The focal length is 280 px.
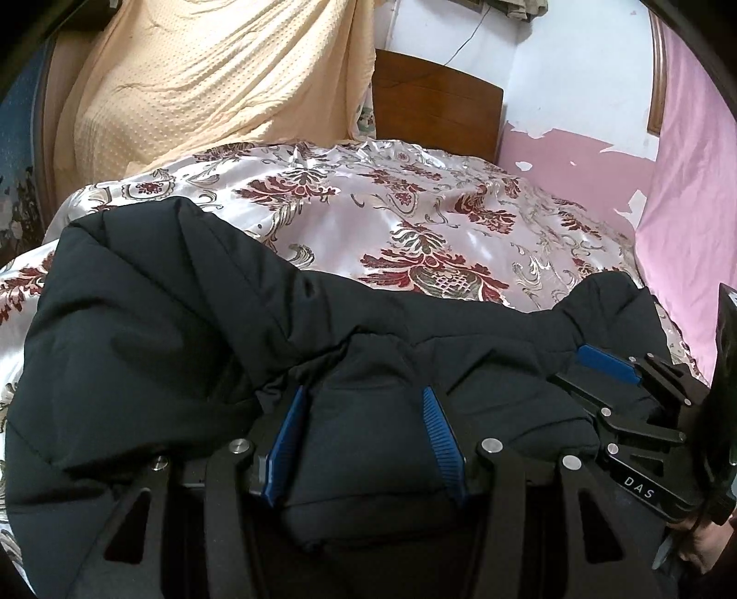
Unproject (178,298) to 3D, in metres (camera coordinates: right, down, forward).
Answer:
(-0.082, -0.010, 0.105)

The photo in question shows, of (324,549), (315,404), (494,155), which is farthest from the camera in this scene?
(494,155)

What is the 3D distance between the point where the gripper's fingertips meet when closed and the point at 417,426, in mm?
37

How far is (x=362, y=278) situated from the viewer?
23.8cm

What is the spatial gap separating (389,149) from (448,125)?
48.0 centimetres

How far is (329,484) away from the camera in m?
0.074

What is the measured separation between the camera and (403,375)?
0.117 meters

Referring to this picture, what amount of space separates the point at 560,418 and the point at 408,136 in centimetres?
136.5

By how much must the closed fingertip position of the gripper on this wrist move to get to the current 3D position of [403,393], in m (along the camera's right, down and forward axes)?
(0.016, -0.005, -0.019)

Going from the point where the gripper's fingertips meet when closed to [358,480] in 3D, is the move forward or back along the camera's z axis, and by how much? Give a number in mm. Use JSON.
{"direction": "back", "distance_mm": 54}

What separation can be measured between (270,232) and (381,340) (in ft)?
0.543

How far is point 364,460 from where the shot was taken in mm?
83

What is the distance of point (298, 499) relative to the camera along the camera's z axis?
0.222ft

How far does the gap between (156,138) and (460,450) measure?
88.5cm

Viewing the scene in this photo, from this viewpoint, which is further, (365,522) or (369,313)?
(369,313)

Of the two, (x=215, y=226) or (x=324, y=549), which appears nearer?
(x=324, y=549)

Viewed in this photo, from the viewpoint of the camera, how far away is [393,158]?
2.941 ft

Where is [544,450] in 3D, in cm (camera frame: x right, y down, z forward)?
(7.5, 5.3, 9.1)

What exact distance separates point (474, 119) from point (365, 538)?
1.616 metres

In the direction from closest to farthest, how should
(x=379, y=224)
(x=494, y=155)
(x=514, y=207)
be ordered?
(x=379, y=224) < (x=514, y=207) < (x=494, y=155)

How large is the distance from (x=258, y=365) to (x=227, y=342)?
0.019m

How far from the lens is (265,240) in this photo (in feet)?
0.743

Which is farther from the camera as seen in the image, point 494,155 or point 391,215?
point 494,155

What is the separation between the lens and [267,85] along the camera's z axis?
593 mm

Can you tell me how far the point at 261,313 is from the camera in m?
0.112

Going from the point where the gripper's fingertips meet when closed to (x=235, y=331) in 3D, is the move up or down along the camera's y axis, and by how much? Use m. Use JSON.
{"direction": "up", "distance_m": 0.030}

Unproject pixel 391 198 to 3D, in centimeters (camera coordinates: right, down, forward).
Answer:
(3.7, -16.8, 36.4)
